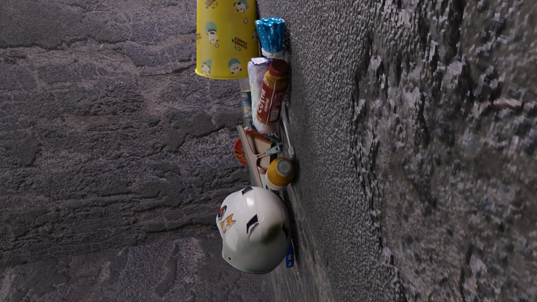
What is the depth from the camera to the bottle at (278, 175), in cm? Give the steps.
Edges: (280, 157), (280, 190)
True size across the view: about 8.2 cm
Size in pixels = 190 - 157 = 33 px
Focal length: about 380 px
Depth = focal length * true size / size in pixels = 380 * 8.2 / 33 = 94.4 cm
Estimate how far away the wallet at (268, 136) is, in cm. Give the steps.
Edges: (248, 126), (282, 141)
True size across the view: about 11.1 cm
Size in pixels = sqrt((282 - 248)^2 + (141 - 126)^2) = 37 px
Depth = focal length * true size / size in pixels = 380 * 11.1 / 37 = 114.0 cm
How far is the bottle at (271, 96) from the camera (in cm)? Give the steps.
Edges: (281, 59), (266, 125)
True size across the view: about 15.5 cm
Size in pixels = sqrt((281 - 266)^2 + (125 - 59)^2) = 68 px
Depth = focal length * true size / size in pixels = 380 * 15.5 / 68 = 86.6 cm
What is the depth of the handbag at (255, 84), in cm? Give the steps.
Edges: (259, 57), (266, 134)
True size across the view: about 20.9 cm
Size in pixels = sqrt((266 - 259)^2 + (134 - 57)^2) = 77 px
Depth = focal length * true size / size in pixels = 380 * 20.9 / 77 = 103.1 cm
